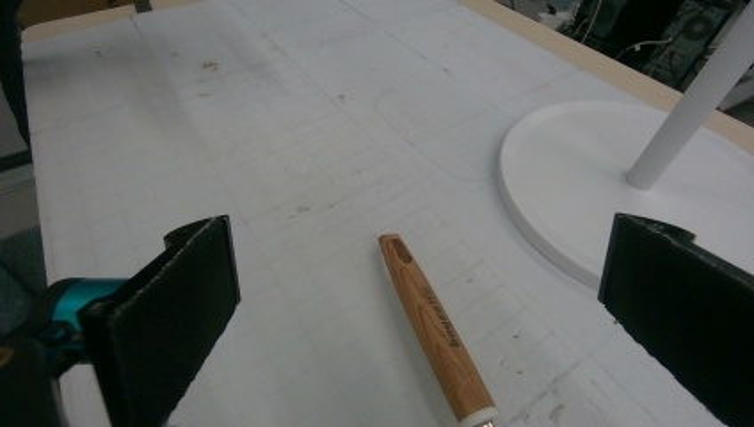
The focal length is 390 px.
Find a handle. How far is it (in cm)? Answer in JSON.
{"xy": [436, 328], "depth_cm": 20.0}
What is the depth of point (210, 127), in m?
0.342
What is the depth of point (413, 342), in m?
0.215
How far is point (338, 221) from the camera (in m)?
0.272
